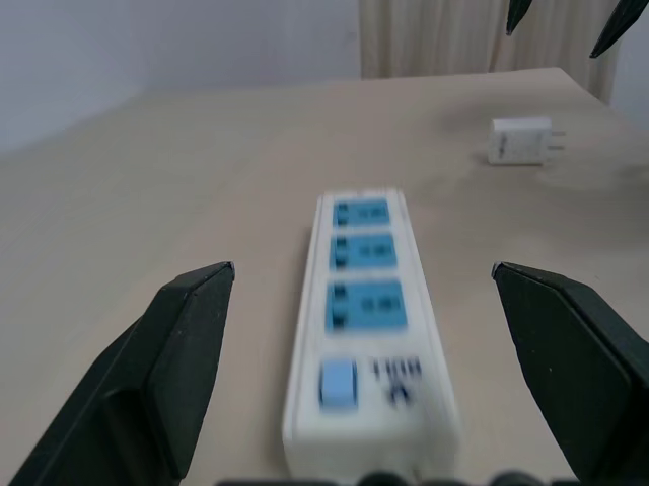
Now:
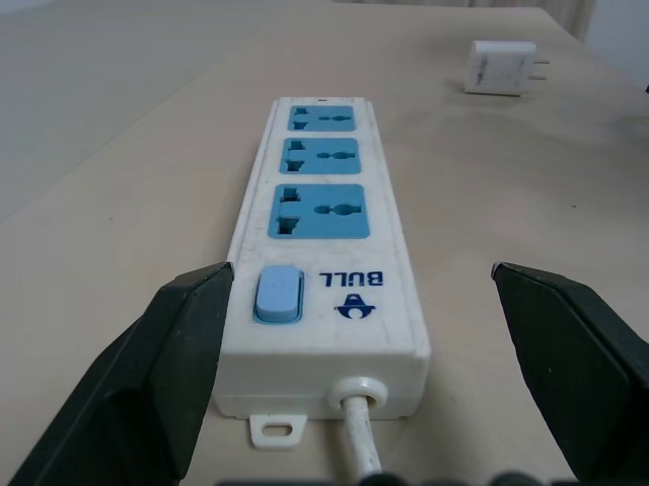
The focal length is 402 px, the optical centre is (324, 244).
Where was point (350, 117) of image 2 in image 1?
[385, 211]
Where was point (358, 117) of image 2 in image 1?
[392, 211]
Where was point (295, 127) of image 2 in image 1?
[339, 223]
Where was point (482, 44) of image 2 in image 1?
[500, 123]
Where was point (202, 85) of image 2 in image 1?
[254, 175]
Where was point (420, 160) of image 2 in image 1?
[449, 236]
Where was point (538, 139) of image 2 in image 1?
[560, 207]
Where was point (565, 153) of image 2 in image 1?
[586, 220]
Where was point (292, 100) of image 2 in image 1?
[334, 196]
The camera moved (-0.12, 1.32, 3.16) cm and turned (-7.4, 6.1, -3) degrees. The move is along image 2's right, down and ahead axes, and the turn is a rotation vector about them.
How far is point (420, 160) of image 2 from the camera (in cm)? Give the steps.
Match in image 1: (449, 236)
Lens distortion: small
With the camera's turn undone = (449, 236) rotated by (7.4, -6.1, 3) degrees = (406, 190)
Shift in y = 190 - 160 = 30 px
Pixels from centre = 190 - 244 = -54 px
Depth = (focal length * move down - pixels from centre * move ahead) / shift = (402 * 1.32 - (-54) * 3.16) / 30 = (530.64 - (-170.64)) / 30 = 701.28 / 30 = 23.4 cm
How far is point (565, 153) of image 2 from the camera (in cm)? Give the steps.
Match in image 1: (586, 220)
Lens distortion: small
With the camera's turn undone = (586, 220) rotated by (7.4, -6.1, 3) degrees = (534, 182)
Shift in x = 534 - 565 = -31 px
Pixels from centre = 534 - 324 = 210 px
Depth = (focal length * move right - pixels from centre * move ahead) / shift = (402 * (-0.12) - 210 * 3.16) / (-31) = (-48.24 - 663.6) / (-31) = -711.84 / (-31) = 23.0 cm
